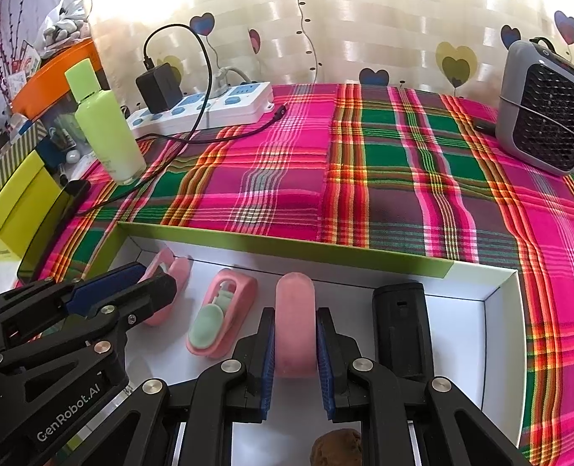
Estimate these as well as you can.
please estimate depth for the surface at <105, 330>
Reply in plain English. Maybe 79 mm.
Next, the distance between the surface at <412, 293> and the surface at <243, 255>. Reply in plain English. The distance is about 87 mm.
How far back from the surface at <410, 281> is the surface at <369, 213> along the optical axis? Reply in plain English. 48 mm, approximately.
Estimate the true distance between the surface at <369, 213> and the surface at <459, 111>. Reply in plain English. I get 235 mm.
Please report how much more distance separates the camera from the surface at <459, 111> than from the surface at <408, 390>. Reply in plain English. 185 mm behind.
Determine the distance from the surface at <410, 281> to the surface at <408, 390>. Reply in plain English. About 61 mm, straight-line.
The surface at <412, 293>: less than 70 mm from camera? no
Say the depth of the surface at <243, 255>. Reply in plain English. Roughly 137 mm.
